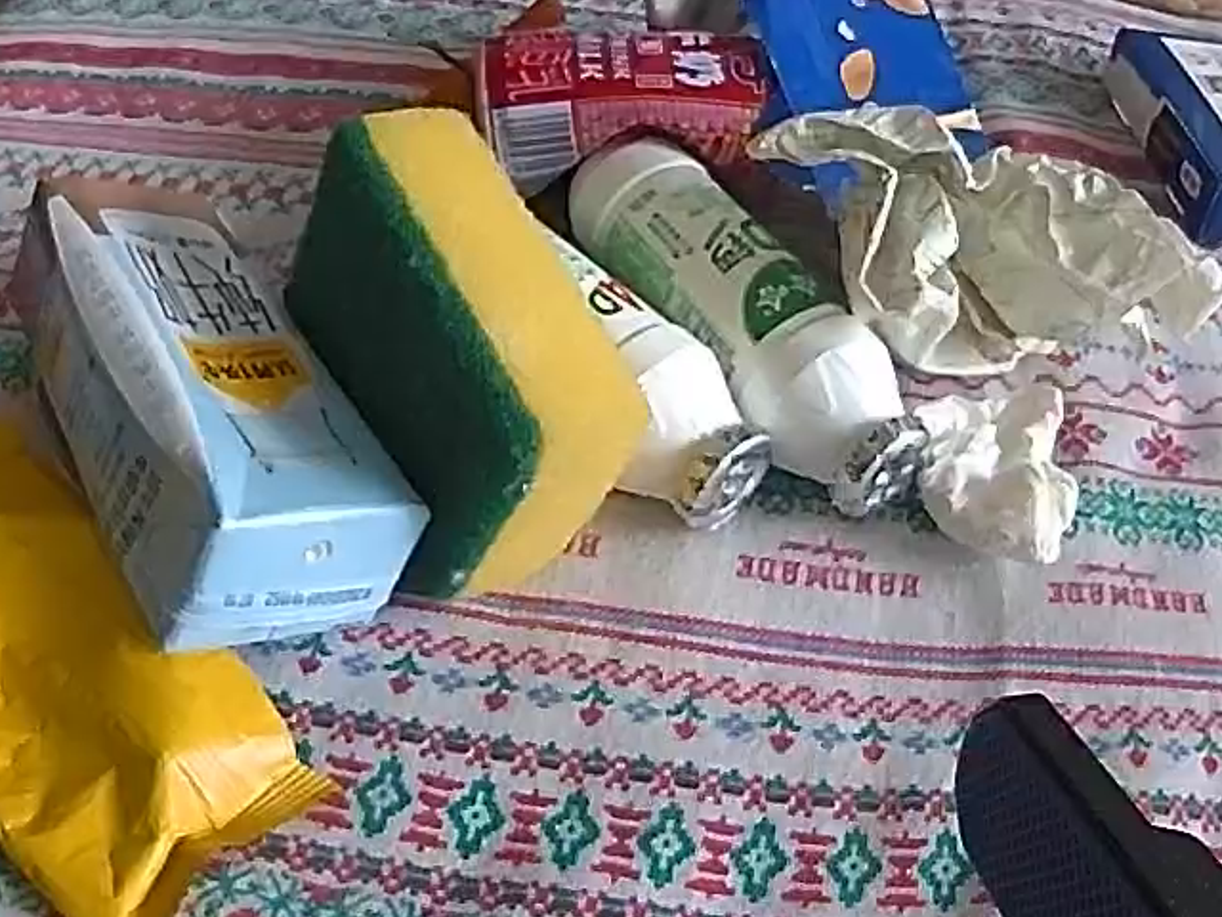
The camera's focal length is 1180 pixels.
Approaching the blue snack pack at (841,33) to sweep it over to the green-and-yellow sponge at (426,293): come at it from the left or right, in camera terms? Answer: right
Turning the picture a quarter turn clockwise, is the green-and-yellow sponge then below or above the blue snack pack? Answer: above
